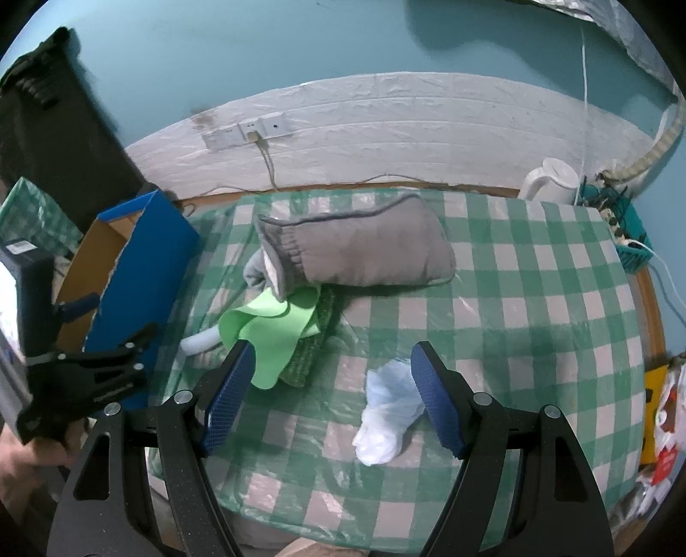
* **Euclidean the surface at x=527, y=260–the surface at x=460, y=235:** 9.3 cm.
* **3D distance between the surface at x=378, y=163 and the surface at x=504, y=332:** 69.3 cm.
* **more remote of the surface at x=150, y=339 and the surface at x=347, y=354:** The surface at x=347, y=354.
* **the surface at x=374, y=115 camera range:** 63.7 cm.
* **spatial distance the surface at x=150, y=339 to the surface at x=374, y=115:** 73.2 cm.
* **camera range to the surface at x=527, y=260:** 25.7 cm.
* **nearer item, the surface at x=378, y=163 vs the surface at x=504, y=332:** The surface at x=504, y=332.
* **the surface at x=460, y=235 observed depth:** 29.1 cm.
